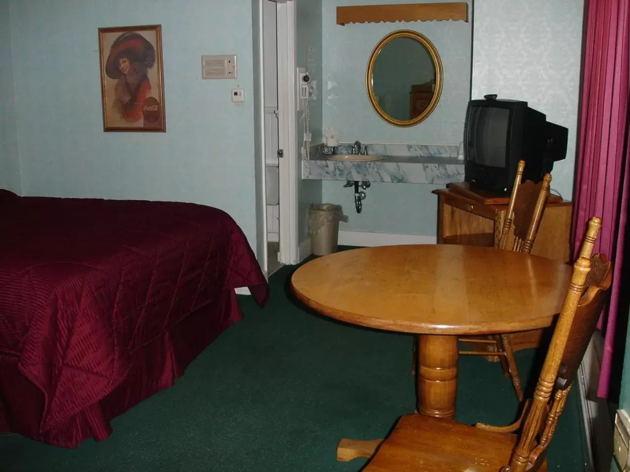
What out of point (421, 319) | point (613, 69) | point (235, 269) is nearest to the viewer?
point (421, 319)

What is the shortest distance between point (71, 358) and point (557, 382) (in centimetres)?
158

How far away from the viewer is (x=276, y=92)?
4.78 m

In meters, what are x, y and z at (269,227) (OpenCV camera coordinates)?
(-0.38, -0.07, 5.29)

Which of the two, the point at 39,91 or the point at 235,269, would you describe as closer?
the point at 235,269

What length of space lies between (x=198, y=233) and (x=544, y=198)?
1571 millimetres

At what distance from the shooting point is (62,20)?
419 centimetres

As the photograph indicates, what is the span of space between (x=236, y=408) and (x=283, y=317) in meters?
1.12

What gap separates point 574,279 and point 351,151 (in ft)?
13.7

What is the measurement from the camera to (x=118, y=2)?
4062 mm

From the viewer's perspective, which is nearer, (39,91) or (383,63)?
(39,91)

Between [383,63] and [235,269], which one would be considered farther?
[383,63]

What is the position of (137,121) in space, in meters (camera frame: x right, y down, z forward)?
(-1.21, -0.78, 4.20)

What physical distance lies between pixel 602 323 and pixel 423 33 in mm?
3424

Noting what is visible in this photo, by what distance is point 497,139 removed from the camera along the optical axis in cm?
342

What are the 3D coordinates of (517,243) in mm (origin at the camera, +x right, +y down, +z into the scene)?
(869, 33, 2660)

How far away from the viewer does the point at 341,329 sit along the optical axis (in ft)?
11.6

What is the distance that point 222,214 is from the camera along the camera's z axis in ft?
11.0

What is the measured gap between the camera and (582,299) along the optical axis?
1221mm

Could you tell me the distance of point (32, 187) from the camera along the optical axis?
450cm

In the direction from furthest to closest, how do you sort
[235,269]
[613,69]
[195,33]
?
[195,33]
[235,269]
[613,69]

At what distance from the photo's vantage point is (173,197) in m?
4.26

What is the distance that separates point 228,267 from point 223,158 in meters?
1.04
